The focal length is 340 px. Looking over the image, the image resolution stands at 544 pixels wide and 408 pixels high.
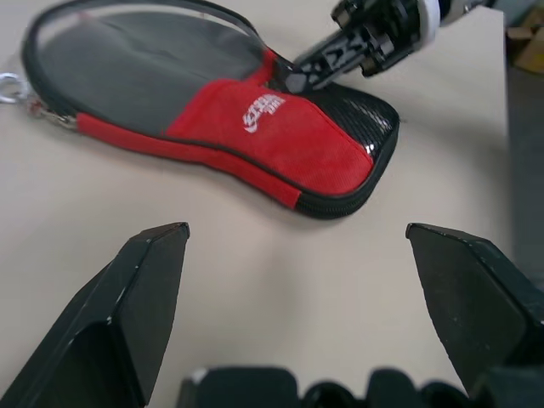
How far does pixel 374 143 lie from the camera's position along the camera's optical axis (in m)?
0.226

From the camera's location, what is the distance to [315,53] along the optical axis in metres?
0.244

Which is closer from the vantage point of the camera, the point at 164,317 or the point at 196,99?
the point at 164,317

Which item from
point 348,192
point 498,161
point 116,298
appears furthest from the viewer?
point 498,161

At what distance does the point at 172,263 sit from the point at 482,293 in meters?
0.071

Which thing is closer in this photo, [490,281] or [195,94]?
[490,281]

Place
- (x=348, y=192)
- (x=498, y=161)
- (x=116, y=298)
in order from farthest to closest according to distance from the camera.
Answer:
(x=498, y=161) > (x=348, y=192) > (x=116, y=298)

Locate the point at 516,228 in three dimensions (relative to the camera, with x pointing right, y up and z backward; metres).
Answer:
(0.171, -0.014, -0.236)

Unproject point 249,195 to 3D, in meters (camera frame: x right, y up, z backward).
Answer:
(-0.016, 0.008, -0.214)

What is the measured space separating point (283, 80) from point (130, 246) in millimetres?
216

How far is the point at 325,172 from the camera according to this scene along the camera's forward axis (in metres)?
0.202

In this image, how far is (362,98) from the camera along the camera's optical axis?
0.255 metres

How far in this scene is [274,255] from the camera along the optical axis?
7.37 inches

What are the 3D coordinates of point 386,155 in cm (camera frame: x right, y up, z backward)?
(7.5, 3.6, -22.7)

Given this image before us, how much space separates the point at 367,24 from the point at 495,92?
22.8 centimetres

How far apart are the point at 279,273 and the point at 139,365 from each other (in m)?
0.118

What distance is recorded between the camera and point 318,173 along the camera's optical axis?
0.201m

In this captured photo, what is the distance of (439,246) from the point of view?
0.086m

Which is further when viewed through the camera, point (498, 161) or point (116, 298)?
point (498, 161)

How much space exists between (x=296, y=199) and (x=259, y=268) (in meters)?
0.046

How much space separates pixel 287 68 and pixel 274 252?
149 mm

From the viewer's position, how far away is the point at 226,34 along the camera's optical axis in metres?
0.287

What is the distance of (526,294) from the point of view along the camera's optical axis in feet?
0.204
